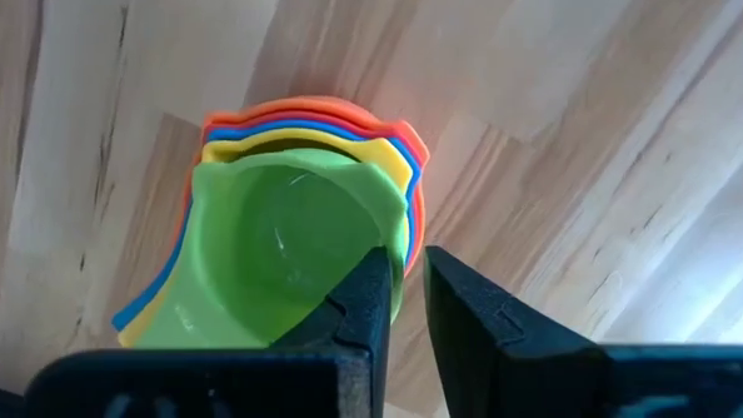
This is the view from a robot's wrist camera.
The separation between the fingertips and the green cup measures 2.2 inches.
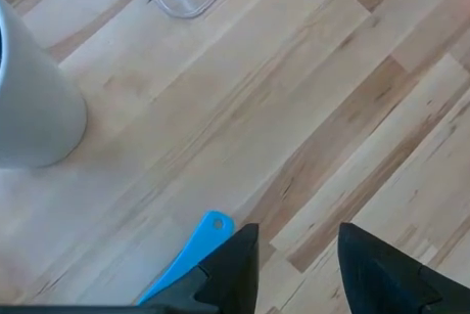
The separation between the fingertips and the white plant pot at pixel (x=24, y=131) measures 8.5 inches.
